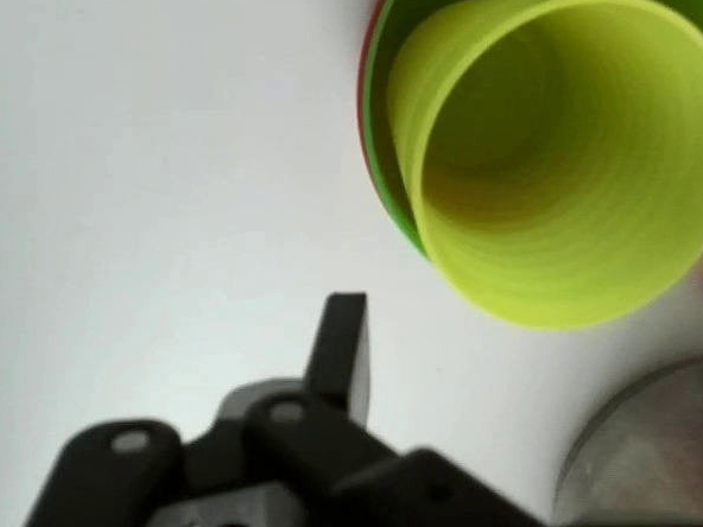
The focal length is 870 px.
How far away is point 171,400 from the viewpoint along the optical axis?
306mm

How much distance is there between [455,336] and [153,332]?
107 mm

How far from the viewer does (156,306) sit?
29.0 centimetres

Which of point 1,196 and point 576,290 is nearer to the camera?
point 576,290

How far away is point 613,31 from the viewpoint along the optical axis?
228 mm

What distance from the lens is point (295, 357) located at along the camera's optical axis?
311mm

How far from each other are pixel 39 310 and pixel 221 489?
0.19 m

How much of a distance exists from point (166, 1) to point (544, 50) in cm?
11.7

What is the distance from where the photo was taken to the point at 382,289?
12.10 inches

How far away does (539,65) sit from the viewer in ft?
0.91

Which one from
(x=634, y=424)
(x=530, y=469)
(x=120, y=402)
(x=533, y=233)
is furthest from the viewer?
(x=530, y=469)

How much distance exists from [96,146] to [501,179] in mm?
126

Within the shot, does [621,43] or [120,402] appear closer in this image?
[621,43]

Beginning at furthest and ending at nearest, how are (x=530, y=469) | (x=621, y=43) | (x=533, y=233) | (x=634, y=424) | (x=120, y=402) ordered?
(x=530, y=469) → (x=634, y=424) → (x=120, y=402) → (x=533, y=233) → (x=621, y=43)

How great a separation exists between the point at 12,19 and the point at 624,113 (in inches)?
6.78

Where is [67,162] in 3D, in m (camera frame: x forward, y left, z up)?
(0.264, 0.083, 0.030)

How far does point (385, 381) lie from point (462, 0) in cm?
14.1

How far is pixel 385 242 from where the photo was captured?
11.79 inches

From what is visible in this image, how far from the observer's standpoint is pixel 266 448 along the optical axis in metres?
0.11

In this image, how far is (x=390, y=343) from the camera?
0.32m

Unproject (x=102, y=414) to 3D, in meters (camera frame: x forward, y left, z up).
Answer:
(0.302, 0.082, -0.050)

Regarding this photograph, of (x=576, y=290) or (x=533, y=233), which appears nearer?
(x=576, y=290)

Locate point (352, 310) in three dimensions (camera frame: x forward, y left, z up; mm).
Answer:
(147, 0, -8)
